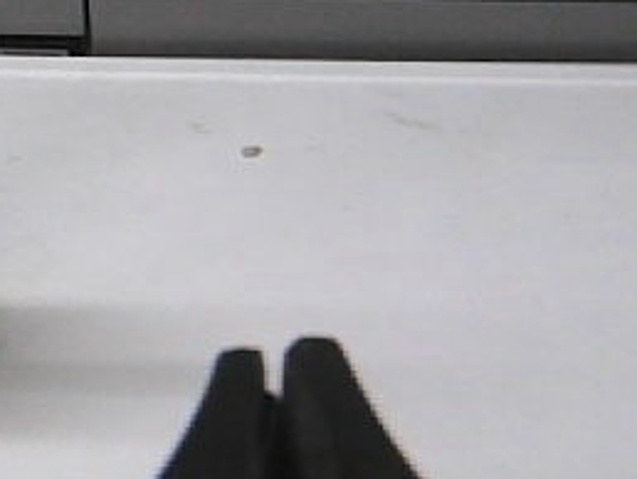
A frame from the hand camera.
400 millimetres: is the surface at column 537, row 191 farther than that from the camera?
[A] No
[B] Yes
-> [B] Yes
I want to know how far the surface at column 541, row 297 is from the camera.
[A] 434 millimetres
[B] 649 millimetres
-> [A] 434 millimetres
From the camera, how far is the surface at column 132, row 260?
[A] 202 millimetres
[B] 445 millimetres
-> [B] 445 millimetres
